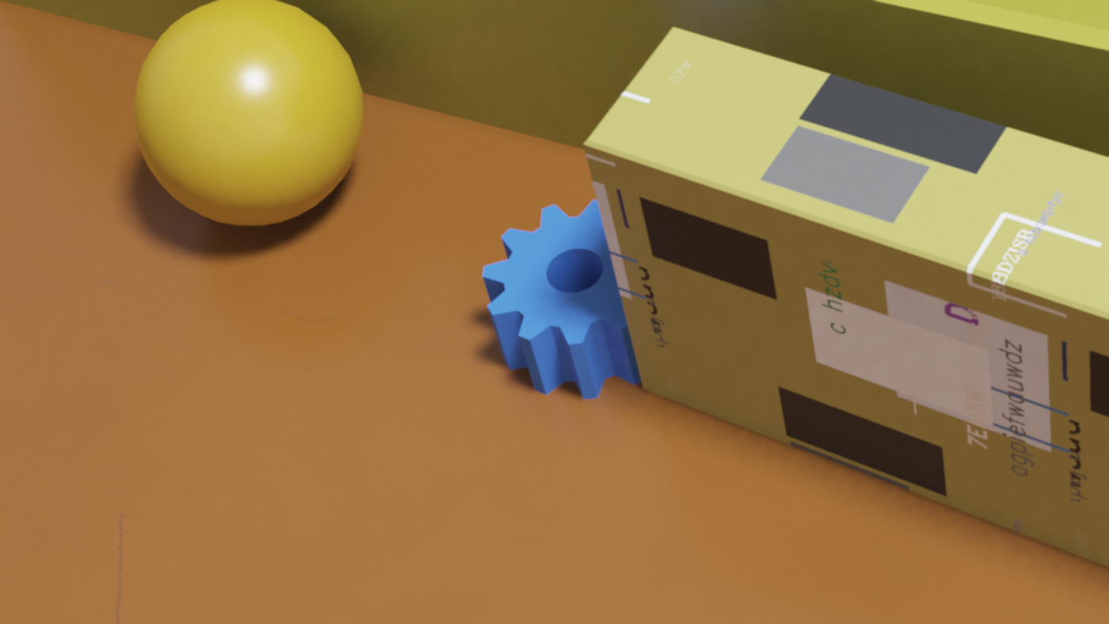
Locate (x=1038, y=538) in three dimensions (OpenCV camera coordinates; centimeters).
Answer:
(10.3, 4.8, 50.4)

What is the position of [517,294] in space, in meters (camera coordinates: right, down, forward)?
(-0.008, -0.004, 0.548)

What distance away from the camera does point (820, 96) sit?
0.482 metres

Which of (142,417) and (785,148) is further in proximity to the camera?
(142,417)

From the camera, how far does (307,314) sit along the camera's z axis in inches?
22.97

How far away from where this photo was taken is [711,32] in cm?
54.4

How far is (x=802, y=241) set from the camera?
46.9cm

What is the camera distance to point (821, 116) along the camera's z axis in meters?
0.479

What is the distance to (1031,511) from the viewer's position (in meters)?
0.497

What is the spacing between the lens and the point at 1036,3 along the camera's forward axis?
1.976 feet

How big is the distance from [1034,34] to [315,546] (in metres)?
0.195

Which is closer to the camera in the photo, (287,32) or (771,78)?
(771,78)

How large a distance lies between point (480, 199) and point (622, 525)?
0.109m

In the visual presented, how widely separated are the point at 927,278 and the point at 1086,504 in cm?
6.5

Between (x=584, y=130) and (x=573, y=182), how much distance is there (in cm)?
1.3

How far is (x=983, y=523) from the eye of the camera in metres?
0.510

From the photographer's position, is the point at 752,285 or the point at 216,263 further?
the point at 216,263

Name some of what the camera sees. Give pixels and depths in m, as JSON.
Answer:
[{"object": "gear", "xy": [561, 304], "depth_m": 0.543}]
